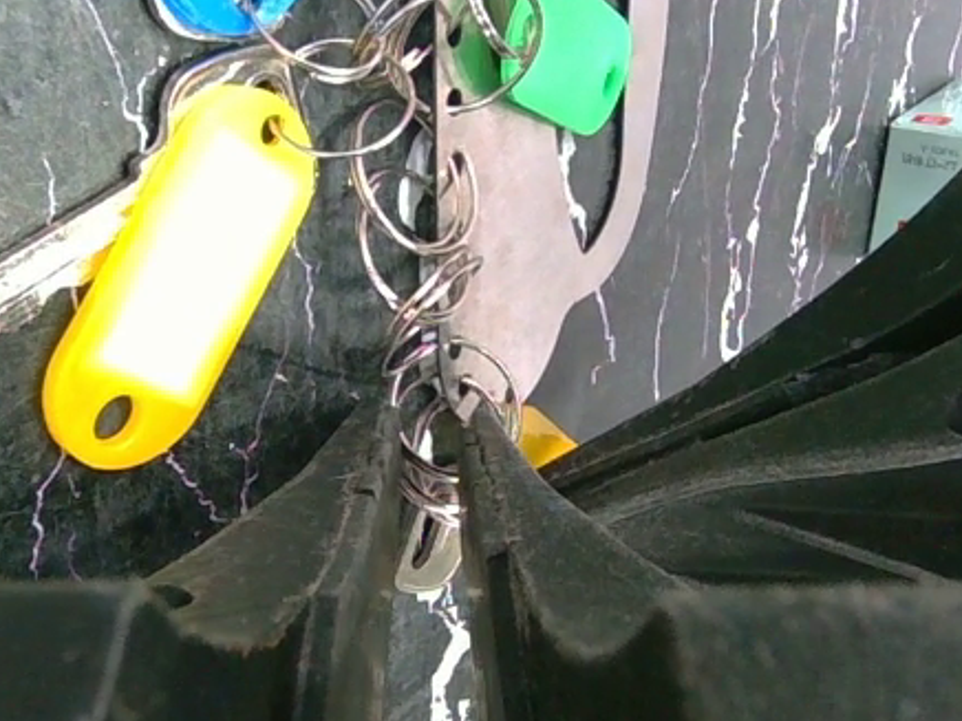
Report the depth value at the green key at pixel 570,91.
Looks like 16.3 cm.
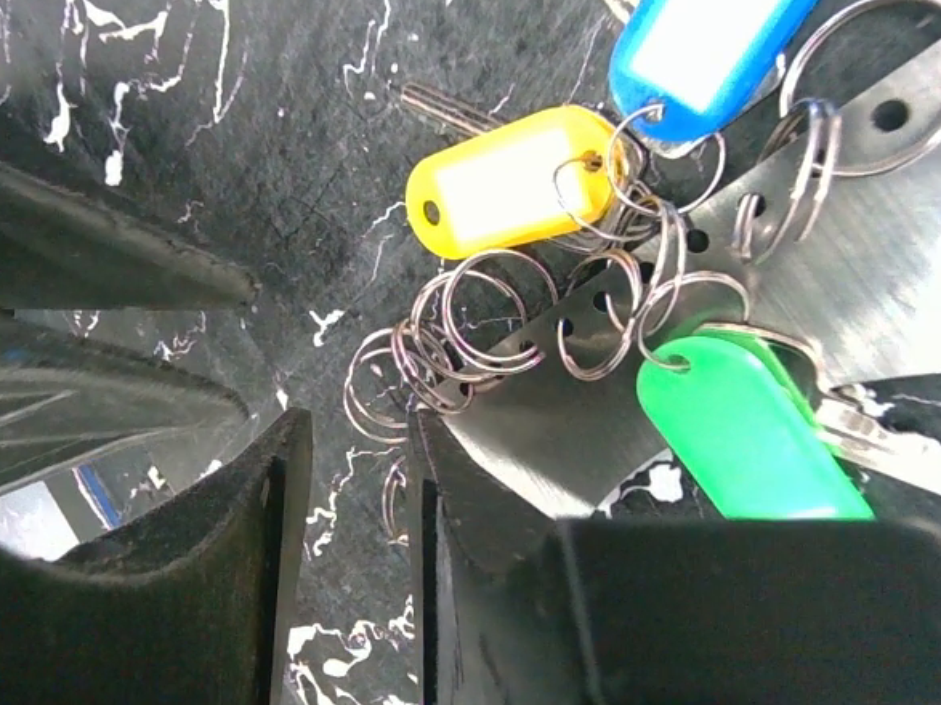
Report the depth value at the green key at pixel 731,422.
Looks like 11.3 cm.
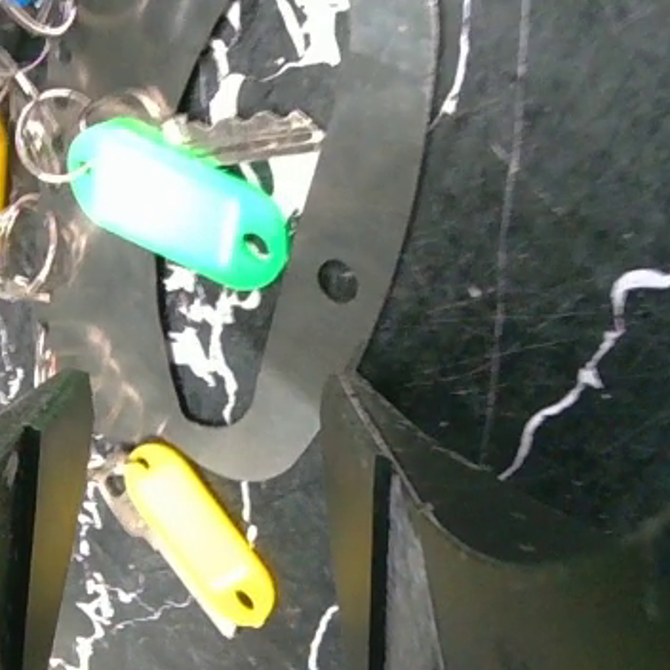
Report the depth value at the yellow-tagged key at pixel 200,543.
Looks like 19.0 cm.
